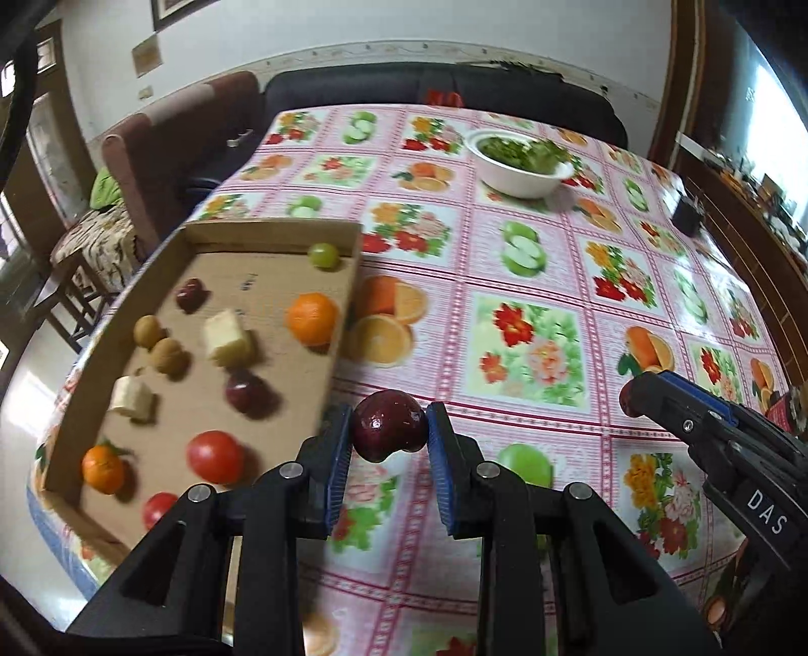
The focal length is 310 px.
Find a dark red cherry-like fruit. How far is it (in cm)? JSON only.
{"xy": [388, 429], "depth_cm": 10.6}
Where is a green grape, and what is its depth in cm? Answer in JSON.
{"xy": [323, 255], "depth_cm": 26.0}
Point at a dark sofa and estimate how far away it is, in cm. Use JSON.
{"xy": [455, 89], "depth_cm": 104.8}
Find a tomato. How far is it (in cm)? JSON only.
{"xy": [215, 457], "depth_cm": 13.9}
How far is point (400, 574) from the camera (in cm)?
13.0
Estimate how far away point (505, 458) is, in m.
0.17
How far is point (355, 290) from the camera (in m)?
0.26
